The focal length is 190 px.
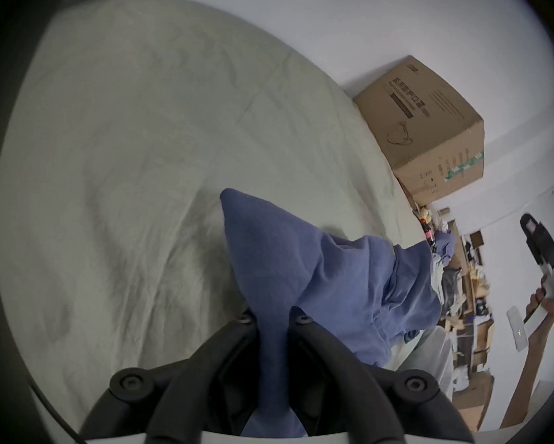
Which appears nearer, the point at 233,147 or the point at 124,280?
the point at 124,280

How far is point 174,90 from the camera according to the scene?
0.498 ft

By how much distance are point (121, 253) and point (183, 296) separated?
0.047m

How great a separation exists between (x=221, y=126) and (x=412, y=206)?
881mm

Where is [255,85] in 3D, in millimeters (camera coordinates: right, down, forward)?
(-34, -219, 252)

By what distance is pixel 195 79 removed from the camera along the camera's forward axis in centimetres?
17.6

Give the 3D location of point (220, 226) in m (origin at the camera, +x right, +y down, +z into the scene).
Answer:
(-0.042, 0.003, 0.137)

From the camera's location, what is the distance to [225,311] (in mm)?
116

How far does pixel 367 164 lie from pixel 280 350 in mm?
479

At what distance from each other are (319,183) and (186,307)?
210 mm

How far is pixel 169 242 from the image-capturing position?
0.361 feet

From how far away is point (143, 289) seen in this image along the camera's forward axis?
0.090 metres

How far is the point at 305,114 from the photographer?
31.5cm

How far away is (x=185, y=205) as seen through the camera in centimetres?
12.5

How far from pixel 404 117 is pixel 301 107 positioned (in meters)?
0.701

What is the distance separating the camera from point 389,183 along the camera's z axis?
53.8cm

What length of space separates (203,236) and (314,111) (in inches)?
14.22

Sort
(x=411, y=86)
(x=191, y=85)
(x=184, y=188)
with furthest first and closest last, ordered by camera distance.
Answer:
(x=411, y=86)
(x=191, y=85)
(x=184, y=188)

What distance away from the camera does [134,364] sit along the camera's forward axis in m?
0.067

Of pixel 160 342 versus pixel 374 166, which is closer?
pixel 160 342

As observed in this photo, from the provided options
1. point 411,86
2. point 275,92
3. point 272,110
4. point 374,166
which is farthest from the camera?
point 411,86

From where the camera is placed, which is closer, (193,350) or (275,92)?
(193,350)

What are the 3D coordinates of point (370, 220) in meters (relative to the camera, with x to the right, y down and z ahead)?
(0.166, -0.003, 0.310)
